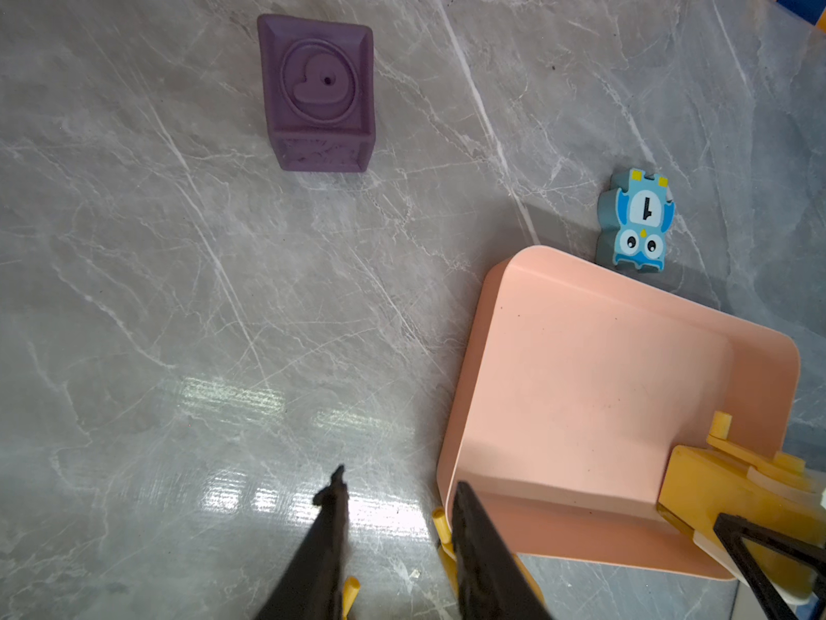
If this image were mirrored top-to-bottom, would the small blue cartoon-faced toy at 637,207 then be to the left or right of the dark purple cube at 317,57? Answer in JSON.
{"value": "right"}
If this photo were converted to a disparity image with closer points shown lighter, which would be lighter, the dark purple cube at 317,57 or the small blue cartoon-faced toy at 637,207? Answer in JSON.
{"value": "the dark purple cube"}
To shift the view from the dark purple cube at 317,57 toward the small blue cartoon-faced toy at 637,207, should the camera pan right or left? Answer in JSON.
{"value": "right"}
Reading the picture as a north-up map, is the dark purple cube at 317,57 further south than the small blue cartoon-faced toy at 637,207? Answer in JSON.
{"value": "no"}
